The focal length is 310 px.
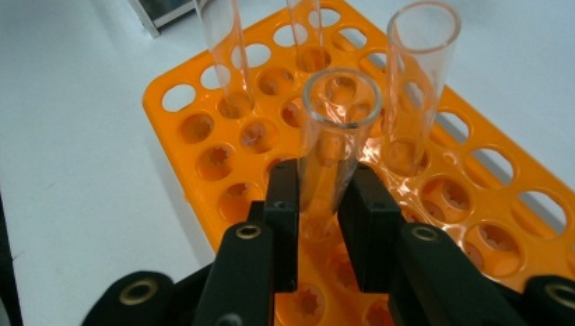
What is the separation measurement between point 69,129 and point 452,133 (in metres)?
0.258

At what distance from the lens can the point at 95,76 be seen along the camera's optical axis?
23.8cm

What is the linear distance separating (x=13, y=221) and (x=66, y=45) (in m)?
0.154

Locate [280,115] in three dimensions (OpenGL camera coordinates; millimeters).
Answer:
(-3, 22, -141)

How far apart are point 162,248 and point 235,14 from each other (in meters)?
0.131

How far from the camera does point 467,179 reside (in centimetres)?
11.8

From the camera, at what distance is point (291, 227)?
0.236 ft

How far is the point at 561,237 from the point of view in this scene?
0.347 feet

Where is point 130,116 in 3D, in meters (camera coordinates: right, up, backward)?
(-0.112, 0.033, -0.216)

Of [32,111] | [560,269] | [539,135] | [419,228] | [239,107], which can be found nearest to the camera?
[419,228]

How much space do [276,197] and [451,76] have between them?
174 mm

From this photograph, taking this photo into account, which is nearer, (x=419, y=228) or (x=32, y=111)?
(x=419, y=228)

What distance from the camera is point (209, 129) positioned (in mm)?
149

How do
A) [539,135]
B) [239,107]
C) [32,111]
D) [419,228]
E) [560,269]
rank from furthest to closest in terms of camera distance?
[32,111] > [539,135] > [239,107] > [560,269] > [419,228]

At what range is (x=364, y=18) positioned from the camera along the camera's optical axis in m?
0.161

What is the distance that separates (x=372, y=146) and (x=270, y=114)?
0.159 ft

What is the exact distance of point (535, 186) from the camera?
0.114 m

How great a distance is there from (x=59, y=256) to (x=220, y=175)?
12.2cm

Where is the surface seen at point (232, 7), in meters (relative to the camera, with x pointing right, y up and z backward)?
(-0.019, 0.053, -0.102)

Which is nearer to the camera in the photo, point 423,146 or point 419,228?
point 419,228

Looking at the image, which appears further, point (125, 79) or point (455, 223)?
point (125, 79)

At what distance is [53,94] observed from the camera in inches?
9.22

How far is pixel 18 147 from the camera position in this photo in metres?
0.216
